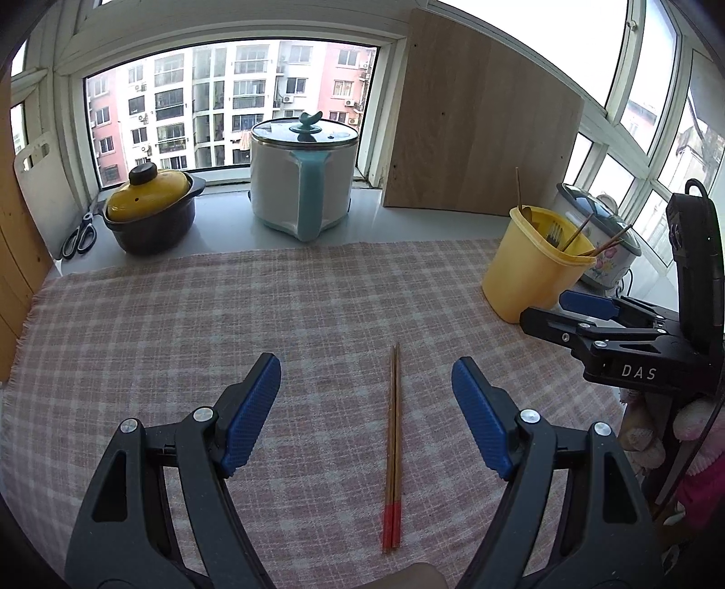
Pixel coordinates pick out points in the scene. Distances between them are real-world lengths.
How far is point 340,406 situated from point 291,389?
5.0cm

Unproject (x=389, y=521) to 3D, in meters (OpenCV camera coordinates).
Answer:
(0.022, 0.200, 0.175)

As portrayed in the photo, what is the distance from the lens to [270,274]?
1.154 ft

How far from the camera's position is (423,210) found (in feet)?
1.836

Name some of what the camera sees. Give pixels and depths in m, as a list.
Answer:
- checked cloth (181, 326): 0.271 m

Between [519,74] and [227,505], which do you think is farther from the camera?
[519,74]

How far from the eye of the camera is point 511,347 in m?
0.336

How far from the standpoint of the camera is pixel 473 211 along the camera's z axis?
0.600 metres

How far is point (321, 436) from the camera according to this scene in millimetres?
226

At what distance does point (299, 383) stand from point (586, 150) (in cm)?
120.4

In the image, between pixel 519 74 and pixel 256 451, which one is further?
pixel 519 74

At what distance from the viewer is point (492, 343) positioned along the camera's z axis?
33.6 centimetres

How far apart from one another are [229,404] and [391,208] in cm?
50.7

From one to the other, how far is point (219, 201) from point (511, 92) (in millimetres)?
641

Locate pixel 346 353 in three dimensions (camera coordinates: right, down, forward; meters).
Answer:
(-0.018, 0.072, 0.293)

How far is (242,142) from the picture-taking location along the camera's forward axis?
0.486 m

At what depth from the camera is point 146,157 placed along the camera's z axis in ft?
1.369

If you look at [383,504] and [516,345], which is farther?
[516,345]
